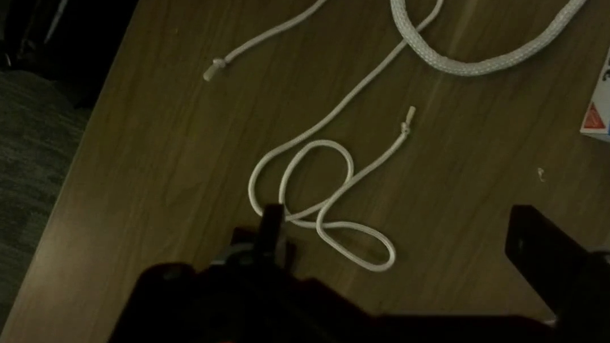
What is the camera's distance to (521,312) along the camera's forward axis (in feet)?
1.506

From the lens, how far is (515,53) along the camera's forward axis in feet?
1.350

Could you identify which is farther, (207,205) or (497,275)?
(497,275)

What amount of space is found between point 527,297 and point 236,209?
332 mm

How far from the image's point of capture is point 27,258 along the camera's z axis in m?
1.084

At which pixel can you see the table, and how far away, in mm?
[153,154], 406 mm

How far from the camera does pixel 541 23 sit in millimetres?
419

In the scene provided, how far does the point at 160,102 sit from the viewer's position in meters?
0.400

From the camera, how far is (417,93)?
1.370 ft

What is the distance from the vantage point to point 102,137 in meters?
0.401

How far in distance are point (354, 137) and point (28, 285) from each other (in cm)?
34.9

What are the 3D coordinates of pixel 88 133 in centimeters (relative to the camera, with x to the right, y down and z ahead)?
(-20.4, -3.6, 40.0)

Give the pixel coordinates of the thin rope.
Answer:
(361, 85)

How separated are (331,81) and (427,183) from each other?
0.145 m

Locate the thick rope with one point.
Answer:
(465, 70)

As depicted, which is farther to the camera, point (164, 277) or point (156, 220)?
point (156, 220)

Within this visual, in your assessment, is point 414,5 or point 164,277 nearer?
point 164,277

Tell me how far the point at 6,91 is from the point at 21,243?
0.380 meters

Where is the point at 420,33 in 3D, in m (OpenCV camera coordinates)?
(0.116, -0.138, 0.410)

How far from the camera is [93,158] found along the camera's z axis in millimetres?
404
